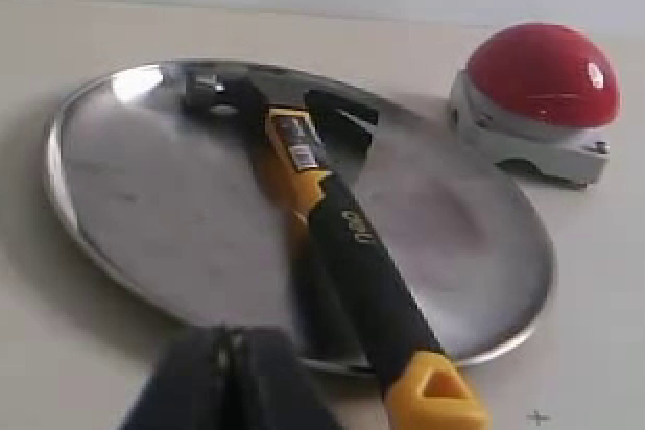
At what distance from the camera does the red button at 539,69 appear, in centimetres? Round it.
Approx. 60 centimetres
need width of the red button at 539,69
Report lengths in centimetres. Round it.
Approx. 8 centimetres
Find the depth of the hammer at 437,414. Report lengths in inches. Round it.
Approx. 14 inches
